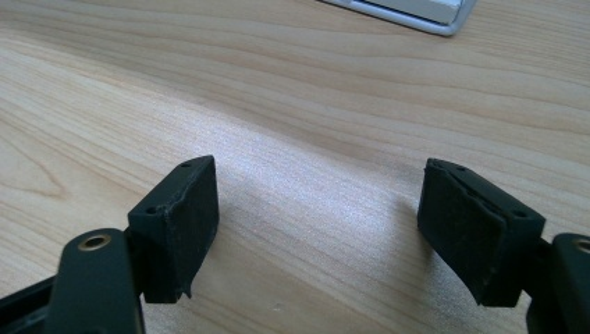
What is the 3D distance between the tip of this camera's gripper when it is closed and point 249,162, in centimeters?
2.7

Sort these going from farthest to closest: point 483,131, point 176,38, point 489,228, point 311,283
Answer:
point 176,38 → point 483,131 → point 311,283 → point 489,228

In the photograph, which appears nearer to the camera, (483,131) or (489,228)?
(489,228)

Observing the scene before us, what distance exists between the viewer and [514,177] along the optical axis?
0.371ft

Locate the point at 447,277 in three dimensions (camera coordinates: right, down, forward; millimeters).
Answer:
(49, 35, 96)

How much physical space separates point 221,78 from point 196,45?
0.026 meters

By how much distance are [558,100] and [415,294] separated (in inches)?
4.34

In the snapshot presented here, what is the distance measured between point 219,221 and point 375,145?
0.066 m

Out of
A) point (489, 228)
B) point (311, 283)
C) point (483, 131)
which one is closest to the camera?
point (489, 228)

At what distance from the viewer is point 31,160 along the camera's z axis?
0.115m

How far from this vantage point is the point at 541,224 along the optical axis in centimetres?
6.0

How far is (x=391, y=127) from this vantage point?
124mm

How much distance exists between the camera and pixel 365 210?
4.19 inches

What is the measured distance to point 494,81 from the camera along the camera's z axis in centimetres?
13.6

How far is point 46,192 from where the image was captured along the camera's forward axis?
109mm

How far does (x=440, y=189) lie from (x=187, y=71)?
0.380ft

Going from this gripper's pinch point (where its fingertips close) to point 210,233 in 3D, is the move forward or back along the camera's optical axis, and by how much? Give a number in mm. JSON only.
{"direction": "back", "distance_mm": 21}

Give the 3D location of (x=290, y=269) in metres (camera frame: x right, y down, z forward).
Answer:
(-0.001, 0.033, 0.097)

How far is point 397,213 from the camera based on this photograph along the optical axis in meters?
0.106

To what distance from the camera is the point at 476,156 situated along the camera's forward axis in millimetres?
117

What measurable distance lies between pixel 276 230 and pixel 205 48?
96mm

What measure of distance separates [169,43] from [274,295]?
12.5cm

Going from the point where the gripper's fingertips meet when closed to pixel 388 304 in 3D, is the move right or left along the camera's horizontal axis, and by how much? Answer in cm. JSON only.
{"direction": "right", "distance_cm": 2.0}

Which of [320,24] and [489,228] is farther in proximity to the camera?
[320,24]

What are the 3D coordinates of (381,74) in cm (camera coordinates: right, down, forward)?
(4.0, -4.2, 13.7)

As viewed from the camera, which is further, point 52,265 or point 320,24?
point 320,24

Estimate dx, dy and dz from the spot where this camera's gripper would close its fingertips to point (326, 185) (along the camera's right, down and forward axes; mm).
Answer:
(3, 0, -1)
